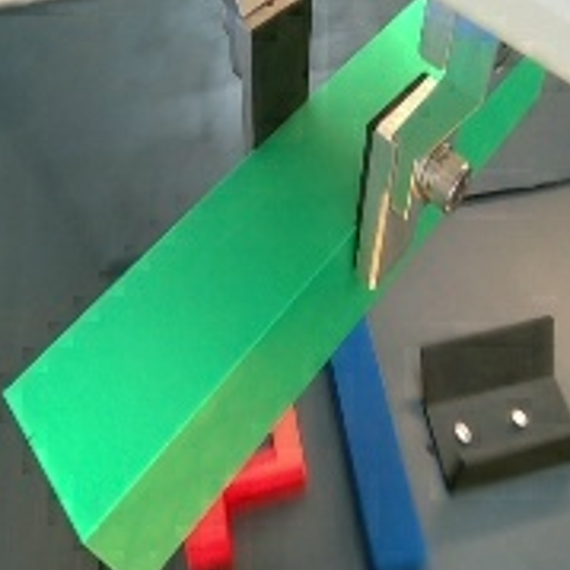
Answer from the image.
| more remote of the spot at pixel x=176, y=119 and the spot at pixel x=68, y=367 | the spot at pixel x=176, y=119 |
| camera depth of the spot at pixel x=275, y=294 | 5.3 inches |
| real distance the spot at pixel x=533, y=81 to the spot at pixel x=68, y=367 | 7.5 inches |
